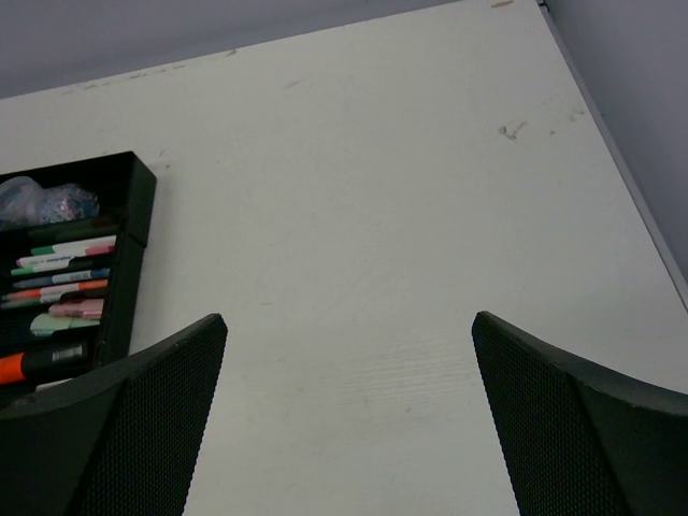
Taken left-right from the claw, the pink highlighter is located 0.282 m to the left.
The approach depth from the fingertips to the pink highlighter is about 0.170 m.
